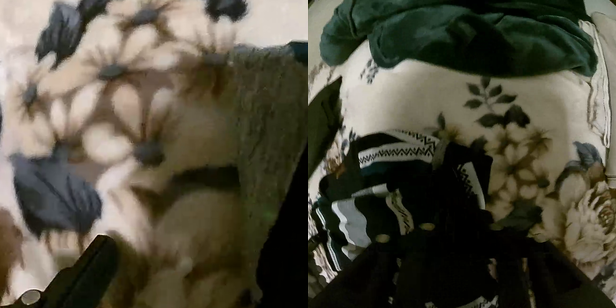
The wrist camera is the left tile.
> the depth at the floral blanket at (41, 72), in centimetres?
Roughly 12.5 cm.
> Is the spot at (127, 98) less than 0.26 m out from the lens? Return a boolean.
True
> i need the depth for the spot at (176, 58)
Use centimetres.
Roughly 11.1 cm.
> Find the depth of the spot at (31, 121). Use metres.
Roughly 0.122 m.
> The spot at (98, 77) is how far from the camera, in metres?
Roughly 0.117 m.
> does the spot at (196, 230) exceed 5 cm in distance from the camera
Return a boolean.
True
